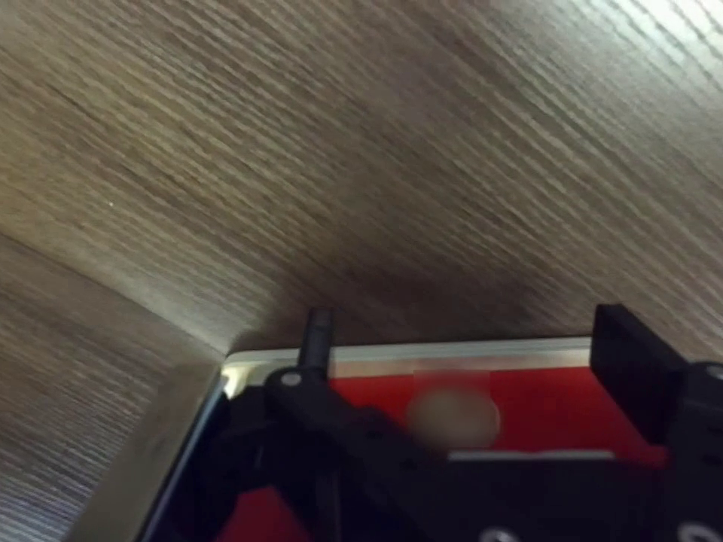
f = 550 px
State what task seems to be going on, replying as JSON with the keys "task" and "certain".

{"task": "possibly reaching for or handling something at the red, pale-rimmed object", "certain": false}

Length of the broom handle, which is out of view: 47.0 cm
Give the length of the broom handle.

47.0 cm

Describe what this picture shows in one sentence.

A close-up view shows black gripper fingers over a bright red surface with a pale metallic-looking rim and a blurry tan round shape, next to a brown wood-grain surface.

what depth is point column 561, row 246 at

7.3 inches

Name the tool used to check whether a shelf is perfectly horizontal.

A spirit level

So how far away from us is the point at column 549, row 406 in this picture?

7.0 inches

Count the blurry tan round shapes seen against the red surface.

There is one blurry tan round shape against the red surface.

